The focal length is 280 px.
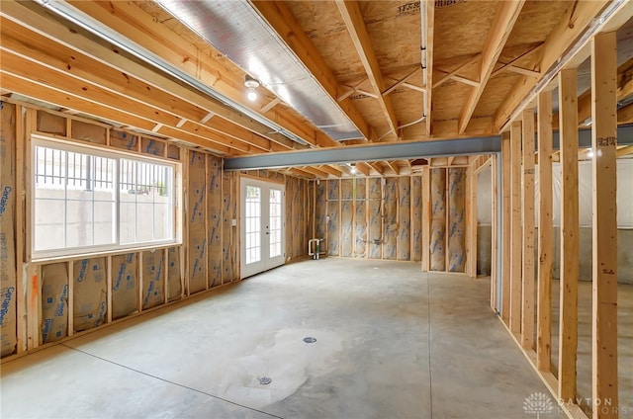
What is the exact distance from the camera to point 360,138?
4094 mm

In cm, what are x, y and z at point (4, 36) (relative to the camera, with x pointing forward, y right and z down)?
(183, -202, -112)

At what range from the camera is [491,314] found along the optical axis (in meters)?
3.72

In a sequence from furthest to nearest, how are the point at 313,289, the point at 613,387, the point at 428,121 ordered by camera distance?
1. the point at 313,289
2. the point at 428,121
3. the point at 613,387

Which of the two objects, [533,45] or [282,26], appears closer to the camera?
[282,26]

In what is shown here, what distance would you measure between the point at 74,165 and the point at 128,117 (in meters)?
0.82

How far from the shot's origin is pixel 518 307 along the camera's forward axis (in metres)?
3.12

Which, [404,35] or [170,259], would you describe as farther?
[170,259]

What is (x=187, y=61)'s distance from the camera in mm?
2074

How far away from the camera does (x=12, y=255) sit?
269cm

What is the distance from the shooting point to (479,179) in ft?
21.1

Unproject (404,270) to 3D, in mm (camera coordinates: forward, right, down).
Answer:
(6551, 2033, 1412)

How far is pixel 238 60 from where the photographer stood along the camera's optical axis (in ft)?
6.12

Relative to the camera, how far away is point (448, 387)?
7.18ft

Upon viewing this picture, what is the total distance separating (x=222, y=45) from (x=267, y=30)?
317mm

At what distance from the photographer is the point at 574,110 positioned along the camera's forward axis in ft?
6.34

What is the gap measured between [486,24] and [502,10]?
0.69 feet

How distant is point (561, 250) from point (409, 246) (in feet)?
19.3

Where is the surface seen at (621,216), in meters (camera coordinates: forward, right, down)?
(5.57, 6.03, 0.15)

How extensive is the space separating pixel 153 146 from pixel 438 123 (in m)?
4.03

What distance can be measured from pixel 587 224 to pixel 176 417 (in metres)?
7.50

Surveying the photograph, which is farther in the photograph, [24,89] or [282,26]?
[24,89]

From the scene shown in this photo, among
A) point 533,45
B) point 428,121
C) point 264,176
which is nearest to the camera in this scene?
point 533,45
